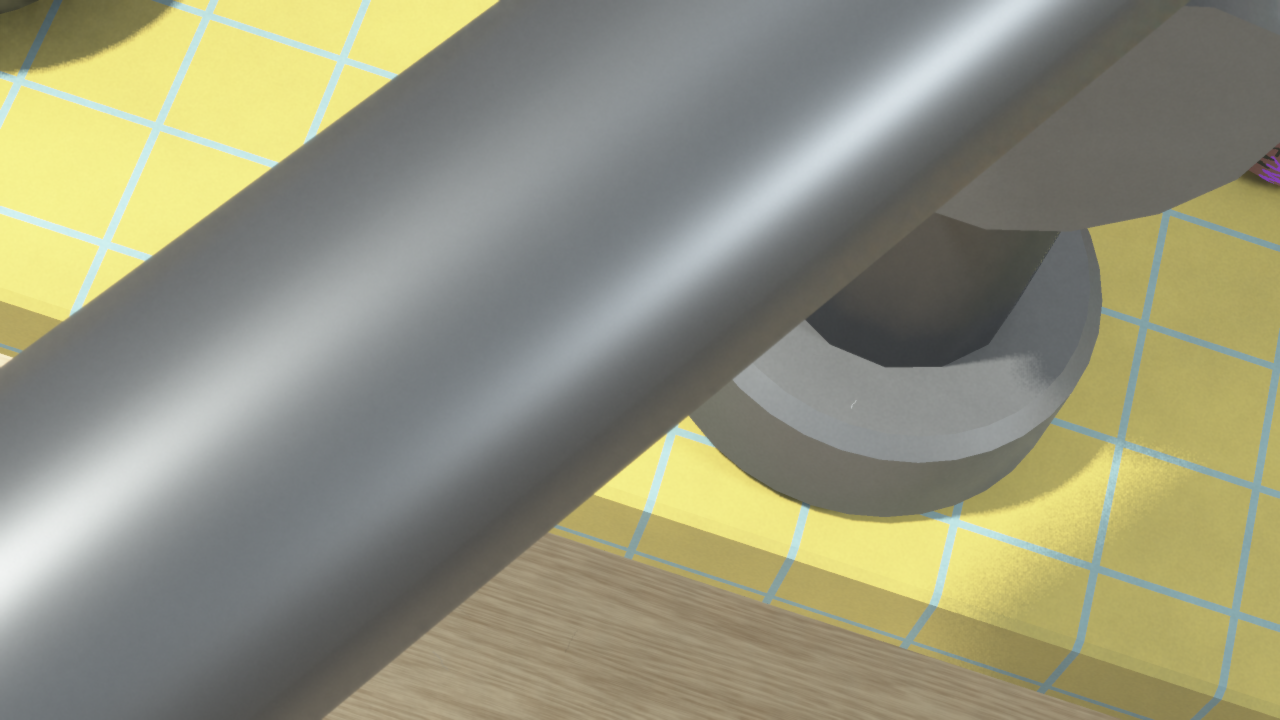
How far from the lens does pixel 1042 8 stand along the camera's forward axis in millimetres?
317

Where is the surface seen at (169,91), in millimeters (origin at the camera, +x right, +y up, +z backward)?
(-104, 59, -579)

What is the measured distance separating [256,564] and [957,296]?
259 mm

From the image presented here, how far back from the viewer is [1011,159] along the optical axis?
44.5cm

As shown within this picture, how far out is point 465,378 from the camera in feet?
0.937

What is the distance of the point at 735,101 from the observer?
29.9 cm

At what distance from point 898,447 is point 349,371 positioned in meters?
0.264

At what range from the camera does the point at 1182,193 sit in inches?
18.09

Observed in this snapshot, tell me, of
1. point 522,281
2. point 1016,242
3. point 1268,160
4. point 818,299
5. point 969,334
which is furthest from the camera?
point 1268,160

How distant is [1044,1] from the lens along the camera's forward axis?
1.039ft

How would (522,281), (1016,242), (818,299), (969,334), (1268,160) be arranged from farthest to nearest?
(1268,160), (969,334), (1016,242), (818,299), (522,281)

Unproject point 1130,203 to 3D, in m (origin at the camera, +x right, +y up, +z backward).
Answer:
(0.086, 0.028, -0.461)

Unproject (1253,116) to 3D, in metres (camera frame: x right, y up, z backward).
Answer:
(0.103, 0.041, -0.438)

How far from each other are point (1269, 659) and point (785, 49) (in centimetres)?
30.2

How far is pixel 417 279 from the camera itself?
0.938 feet

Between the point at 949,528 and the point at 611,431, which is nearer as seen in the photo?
the point at 611,431

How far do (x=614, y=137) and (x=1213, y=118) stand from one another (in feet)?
0.573

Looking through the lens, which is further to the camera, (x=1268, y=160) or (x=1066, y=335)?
(x=1268, y=160)

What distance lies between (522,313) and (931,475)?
263 mm

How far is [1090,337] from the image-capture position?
55.2 centimetres

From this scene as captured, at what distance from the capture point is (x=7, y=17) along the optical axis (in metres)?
0.581

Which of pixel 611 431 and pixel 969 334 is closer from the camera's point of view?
pixel 611 431
